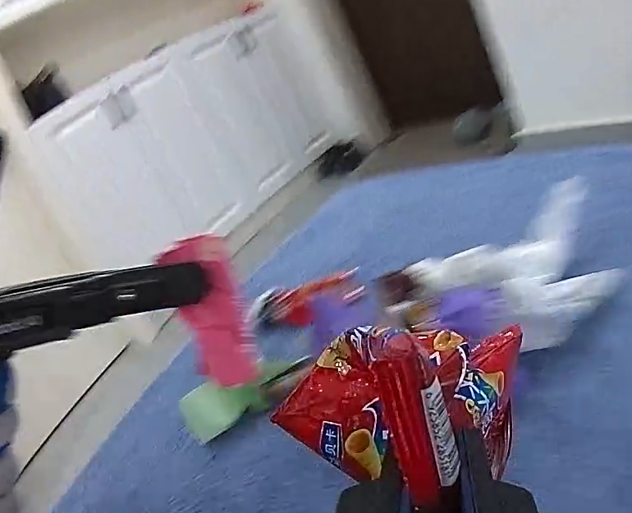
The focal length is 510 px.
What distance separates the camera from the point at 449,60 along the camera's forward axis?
229.3 cm

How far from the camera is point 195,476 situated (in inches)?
12.39

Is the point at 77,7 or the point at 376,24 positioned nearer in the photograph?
the point at 77,7

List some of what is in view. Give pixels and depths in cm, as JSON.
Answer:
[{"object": "red snack bag", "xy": [392, 402], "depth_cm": 9.1}]

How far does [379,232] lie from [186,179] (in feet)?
5.58

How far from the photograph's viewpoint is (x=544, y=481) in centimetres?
19.0

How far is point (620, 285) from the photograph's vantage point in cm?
26.7

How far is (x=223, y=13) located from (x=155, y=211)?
116.2 centimetres

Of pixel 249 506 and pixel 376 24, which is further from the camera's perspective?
pixel 376 24

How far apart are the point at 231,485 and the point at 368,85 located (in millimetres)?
2615

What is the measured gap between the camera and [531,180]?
17.17 inches

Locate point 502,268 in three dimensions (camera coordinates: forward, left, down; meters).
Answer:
(0.312, -0.120, 0.007)

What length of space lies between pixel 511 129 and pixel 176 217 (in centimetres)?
139.6

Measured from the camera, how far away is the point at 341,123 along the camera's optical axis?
2640 mm

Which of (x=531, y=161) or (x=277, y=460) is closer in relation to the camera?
(x=277, y=460)

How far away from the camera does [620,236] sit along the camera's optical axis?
1.003 feet

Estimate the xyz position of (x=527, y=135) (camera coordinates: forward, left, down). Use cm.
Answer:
(167.3, -73.7, -45.3)

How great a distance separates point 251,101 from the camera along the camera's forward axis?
2295mm
